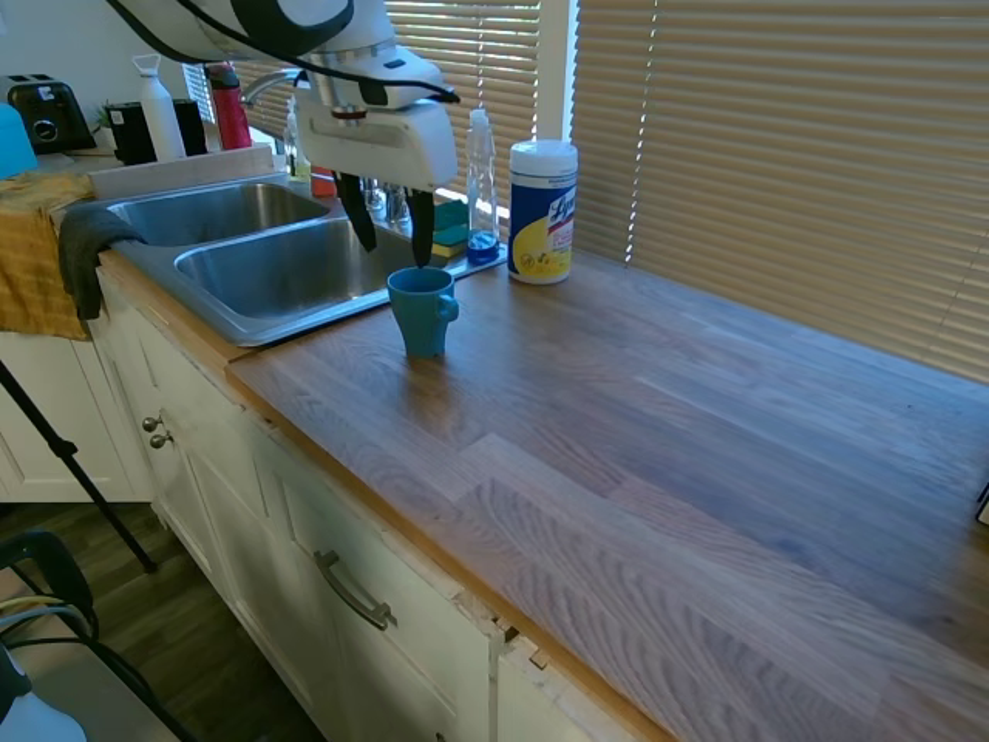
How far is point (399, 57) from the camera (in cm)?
54.9
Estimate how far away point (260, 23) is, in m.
0.441
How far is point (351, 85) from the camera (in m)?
0.540
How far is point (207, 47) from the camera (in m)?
0.485
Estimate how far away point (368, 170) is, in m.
0.620
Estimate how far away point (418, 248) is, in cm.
65.0
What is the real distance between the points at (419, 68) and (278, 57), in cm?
12.3
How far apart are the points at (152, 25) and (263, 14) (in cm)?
12.2
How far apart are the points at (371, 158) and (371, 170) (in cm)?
1.4
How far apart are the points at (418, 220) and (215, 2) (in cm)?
24.9
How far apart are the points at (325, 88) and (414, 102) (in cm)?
8.8
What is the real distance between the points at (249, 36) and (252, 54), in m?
0.028
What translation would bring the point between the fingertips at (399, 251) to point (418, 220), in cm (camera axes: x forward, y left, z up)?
-6.9, -3.0, 1.8
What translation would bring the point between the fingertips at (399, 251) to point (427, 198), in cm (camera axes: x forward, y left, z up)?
-7.6, -4.0, 3.8
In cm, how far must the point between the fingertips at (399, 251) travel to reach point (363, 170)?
10.0
